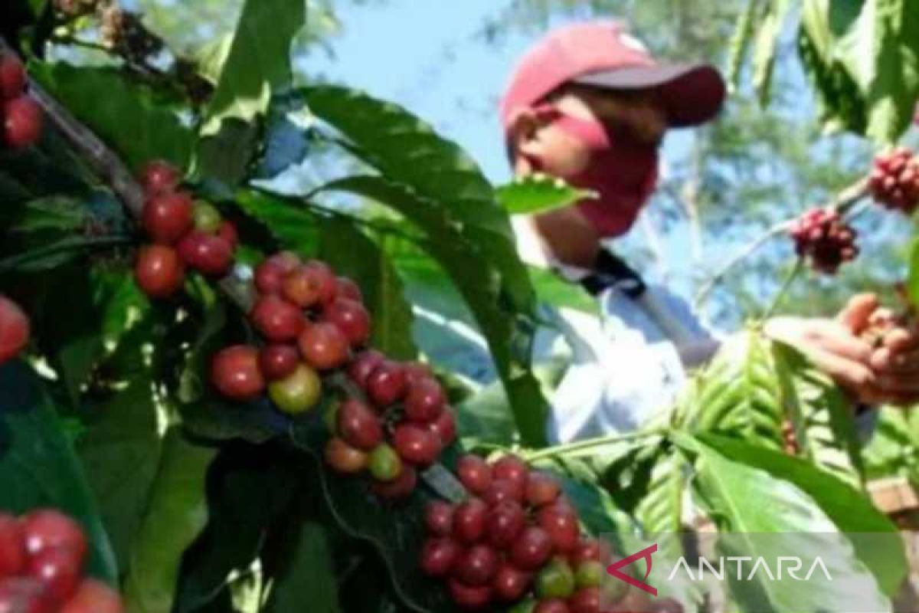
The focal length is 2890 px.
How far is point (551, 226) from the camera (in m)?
3.39
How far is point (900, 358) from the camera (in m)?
3.00
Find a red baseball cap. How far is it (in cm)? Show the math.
Location: (613, 73)
Opposite edges: (521, 63), (725, 87)
Apparent span = √((725 − 521)² + (87 − 63)²) = 205 px
Actual span ≈ 24.8 cm
Depth = focal length × actual span / apparent span = 2890 × 24.8 / 205 = 349.6 cm
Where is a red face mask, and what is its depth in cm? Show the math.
Location: (612, 175)
Opposite edges: (590, 119), (630, 228)
Apparent span = √((630 − 590)² + (228 − 119)²) = 116 px
Actual span ≈ 13.5 cm
Depth = focal length × actual span / apparent span = 2890 × 13.5 / 116 = 336.3 cm
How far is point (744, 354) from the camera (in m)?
2.89
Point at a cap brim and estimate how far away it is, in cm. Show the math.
Location: (674, 86)
Opposite edges: (573, 79), (723, 97)
Apparent span = √((723 − 573)² + (97 − 79)²) = 151 px
Actual span ≈ 18.2 cm
Depth = focal length × actual span / apparent span = 2890 × 18.2 / 151 = 348.3 cm
